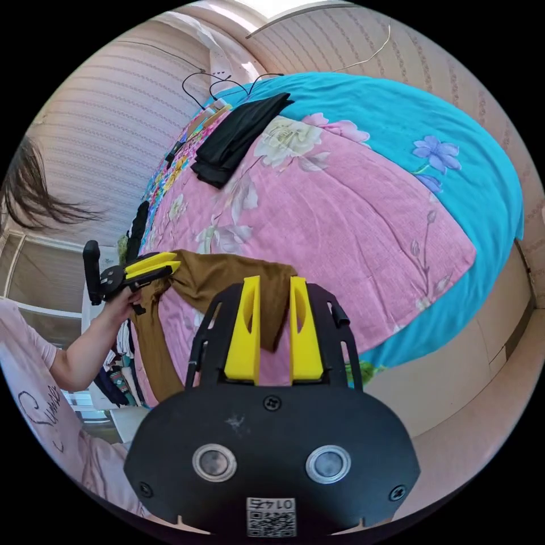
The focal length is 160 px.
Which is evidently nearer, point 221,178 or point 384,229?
point 384,229

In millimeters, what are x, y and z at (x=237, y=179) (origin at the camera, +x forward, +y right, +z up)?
(269, -70, 188)

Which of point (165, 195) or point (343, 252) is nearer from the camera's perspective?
point (343, 252)

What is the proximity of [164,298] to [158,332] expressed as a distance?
4.77 inches

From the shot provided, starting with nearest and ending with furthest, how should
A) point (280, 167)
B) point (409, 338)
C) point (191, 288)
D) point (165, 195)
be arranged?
point (409, 338), point (280, 167), point (191, 288), point (165, 195)

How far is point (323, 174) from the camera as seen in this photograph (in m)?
0.167

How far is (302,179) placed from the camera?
0.603ft

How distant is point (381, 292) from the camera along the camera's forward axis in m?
0.118

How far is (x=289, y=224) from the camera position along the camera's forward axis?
0.185 m

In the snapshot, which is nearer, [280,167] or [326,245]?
[326,245]

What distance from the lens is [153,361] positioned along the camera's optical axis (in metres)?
0.442

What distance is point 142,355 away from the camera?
0.556 metres

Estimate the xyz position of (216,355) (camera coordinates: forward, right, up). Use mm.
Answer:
(64, -26, -35)

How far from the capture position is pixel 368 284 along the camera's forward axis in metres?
0.125

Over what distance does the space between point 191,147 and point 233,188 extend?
624 millimetres

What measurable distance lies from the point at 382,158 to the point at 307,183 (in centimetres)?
9.9

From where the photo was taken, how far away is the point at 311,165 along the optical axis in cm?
17.9

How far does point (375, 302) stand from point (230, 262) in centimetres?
17.9

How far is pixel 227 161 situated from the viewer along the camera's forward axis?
28.1 cm

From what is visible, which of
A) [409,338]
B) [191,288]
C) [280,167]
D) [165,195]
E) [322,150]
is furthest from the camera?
[165,195]

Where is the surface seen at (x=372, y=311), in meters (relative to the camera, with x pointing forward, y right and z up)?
(0.120, 0.085, -0.029)

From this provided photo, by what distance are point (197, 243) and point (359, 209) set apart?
0.303m

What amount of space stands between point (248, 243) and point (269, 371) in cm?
16.9
